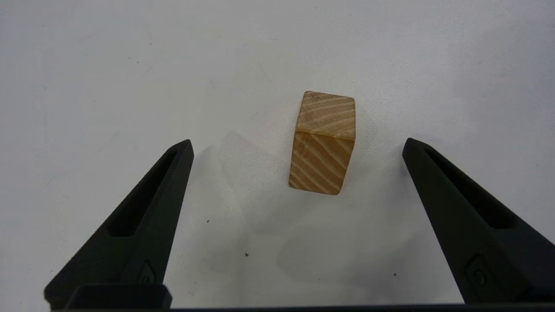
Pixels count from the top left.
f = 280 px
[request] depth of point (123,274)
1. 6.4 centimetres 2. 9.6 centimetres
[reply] 1
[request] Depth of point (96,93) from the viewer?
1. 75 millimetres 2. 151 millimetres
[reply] 2
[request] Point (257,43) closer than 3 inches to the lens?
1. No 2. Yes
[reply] 1
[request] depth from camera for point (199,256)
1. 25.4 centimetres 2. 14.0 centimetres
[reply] 2
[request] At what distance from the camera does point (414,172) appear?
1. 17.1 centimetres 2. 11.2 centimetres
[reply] 2
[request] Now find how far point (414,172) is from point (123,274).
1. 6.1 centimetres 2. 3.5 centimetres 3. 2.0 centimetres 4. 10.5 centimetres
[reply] 4
